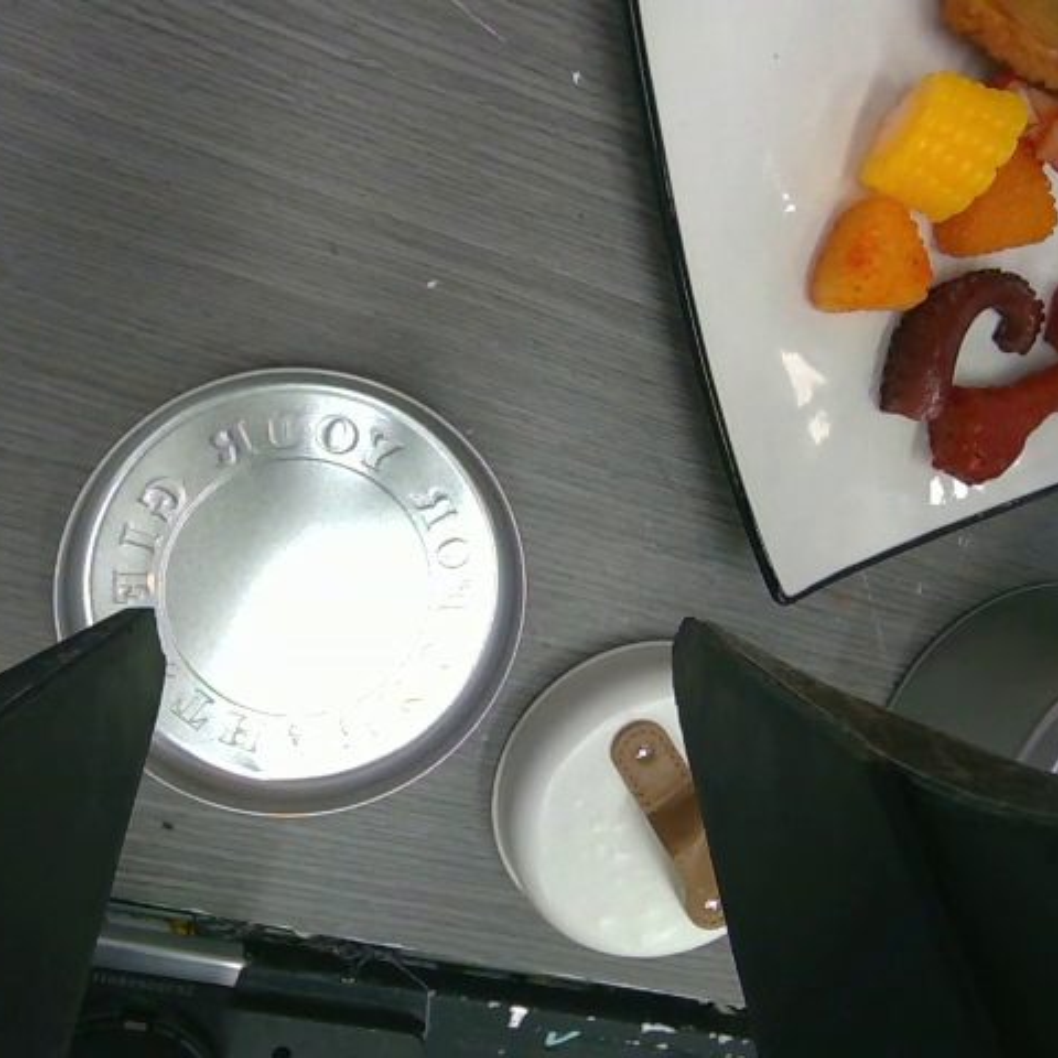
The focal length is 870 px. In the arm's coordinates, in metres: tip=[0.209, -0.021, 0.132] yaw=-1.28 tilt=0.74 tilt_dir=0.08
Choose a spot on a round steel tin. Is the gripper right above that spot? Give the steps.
Round steel tin: at (318, 538)
Where the gripper would land: (346, 523)
Error right in the image ≈ -0.009 m
Error up in the image ≈ -0.005 m
Image right, in the arm's axes = (cos(yaw), sin(yaw)) = (cos(-1.28), sin(-1.28)) = (0.287, -0.958)
Image up, in the arm's axes = (-sin(yaw), cos(yaw)) = (0.958, 0.287)
Move = error right × image right + error up × image up = -0.009 × (0.287, -0.958) + (-0.005) × (0.958, 0.287) = (-0.007, 0.007) m
New position = tip + move = (0.209, -0.021) + (-0.007, 0.007) = (0.202, -0.014) m
Length of the move = √((-0.007)² + 0.007²) = 0.010 m
Lined up (within 0.02 m)? 0.010 < 0.02, so yes
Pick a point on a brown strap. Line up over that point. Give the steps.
Brown strap: at (655, 772)
Where the gripper would land: (346, 523)
Error right in the image ≈ 0.094 m
Error up in the image ≈ -0.076 m
Image right, in the arm's axes = (cos(yaw), sin(yaw)) = (cos(-1.28), sin(-1.28)) = (0.287, -0.958)
Image up, in the arm's axes = (-sin(yaw), cos(yaw)) = (0.958, 0.287)
Move = error right × image right + error up × image up = 0.094 × (0.287, -0.958) + (-0.076) × (0.958, 0.287) = (-0.046, -0.112) m
New position = tip + move = (0.209, -0.021) + (-0.046, -0.112) = (0.163, -0.133) m
Length of the move = √((-0.046)² + (-0.112)²) = 0.121 m
Lined up to begin with (within 0.02 m)? 0.121 ≥ 0.02, so no
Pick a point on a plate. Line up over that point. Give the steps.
Plate: at (768, 93)
Where the gripper would land: (346, 523)
Error right in the image ≈ 0.120 m
Error up in the image ≈ 0.127 m
Image right, in the arm's axes = (cos(yaw), sin(yaw)) = (cos(-1.28), sin(-1.28)) = (0.287, -0.958)
Image up, in the arm's axes = (-sin(yaw), cos(yaw)) = (0.958, 0.287)
Move = error right × image right + error up × image up = 0.120 × (0.287, -0.958) + 0.127 × (0.958, 0.287) = (0.156, -0.079) m
New position = tip + move = (0.209, -0.021) + (0.156, -0.079) = (0.365, -0.100) m
Length of the move = √(0.156² + (-0.079)²) = 0.175 m
Lined up to begin with (within 0.02 m)? 0.175 ≥ 0.02, so no
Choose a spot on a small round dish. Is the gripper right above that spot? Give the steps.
Small round dish: at (576, 843)
Where the gripper would land: (346, 523)
Error right in the image ≈ 0.070 m
Error up in the image ≈ -0.100 m
Image right, in the arm's axes = (cos(yaw), sin(yaw)) = (cos(-1.28), sin(-1.28)) = (0.287, -0.958)
Image up, in the arm's axes = (-sin(yaw), cos(yaw)) = (0.958, 0.287)
Move = error right × image right + error up × image up = 0.070 × (0.287, -0.958) + (-0.100) × (0.958, 0.287) = (-0.076, -0.096) m
New position = tip + move = (0.209, -0.021) + (-0.076, -0.096) = (0.133, -0.117) m
Length of the move = √((-0.076)² + (-0.096)²) = 0.122 m
Lined up (within 0.02 m)? 0.122 ≥ 0.02, so no
